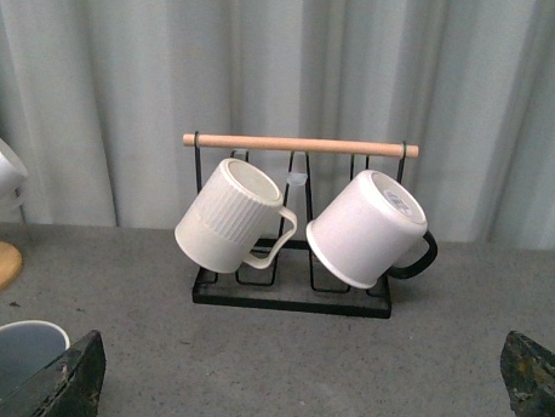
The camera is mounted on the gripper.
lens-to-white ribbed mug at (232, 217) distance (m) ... 0.473
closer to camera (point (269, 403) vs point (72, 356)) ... point (72, 356)
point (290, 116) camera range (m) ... 0.618
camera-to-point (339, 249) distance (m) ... 0.472
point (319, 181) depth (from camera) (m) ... 0.578
